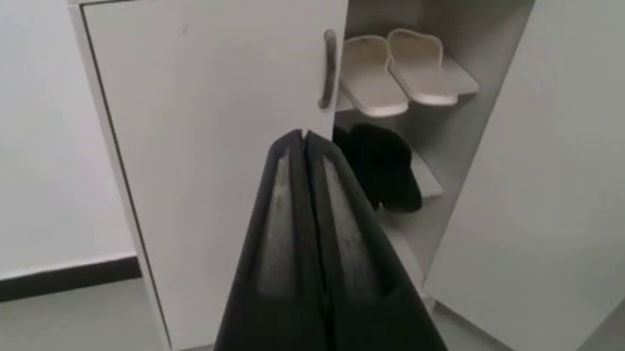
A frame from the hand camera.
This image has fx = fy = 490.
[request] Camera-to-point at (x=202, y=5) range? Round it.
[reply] I'd estimate 16 inches.
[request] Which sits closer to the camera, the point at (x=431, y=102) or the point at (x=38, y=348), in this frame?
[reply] The closer one is the point at (x=431, y=102).
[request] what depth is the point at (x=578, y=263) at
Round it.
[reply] Around 26 inches.
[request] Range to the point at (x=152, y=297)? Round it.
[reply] About 26 inches from the camera.
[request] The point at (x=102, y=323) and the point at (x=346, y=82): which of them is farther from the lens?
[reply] That would be the point at (x=102, y=323).
